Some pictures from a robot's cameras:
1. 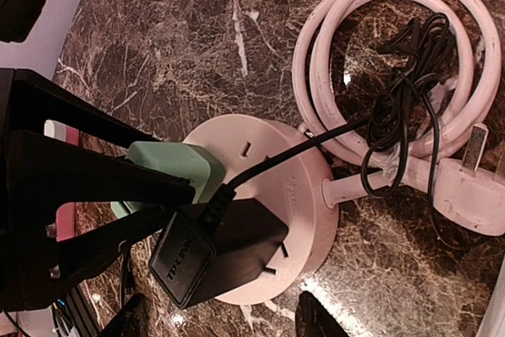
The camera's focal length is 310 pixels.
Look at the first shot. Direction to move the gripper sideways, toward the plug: right.
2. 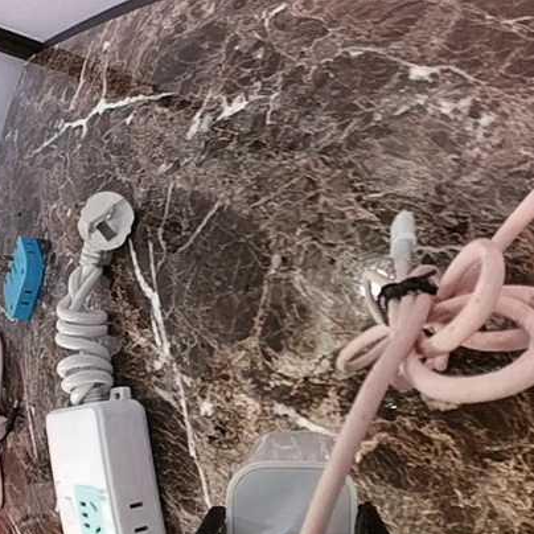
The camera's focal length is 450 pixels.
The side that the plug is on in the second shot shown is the left.
